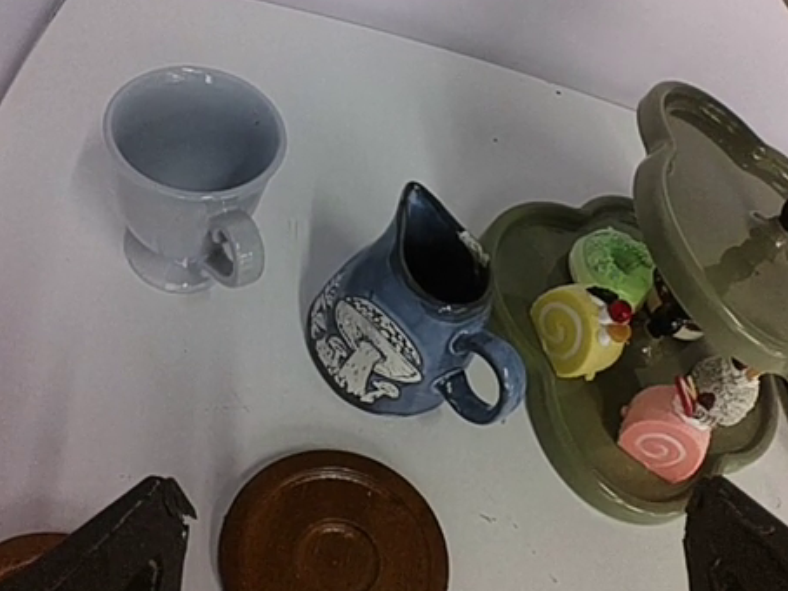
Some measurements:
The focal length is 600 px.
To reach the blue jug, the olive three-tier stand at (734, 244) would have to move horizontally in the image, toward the left.
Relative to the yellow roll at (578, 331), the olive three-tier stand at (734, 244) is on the right in the image.
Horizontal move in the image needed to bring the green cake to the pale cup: left.
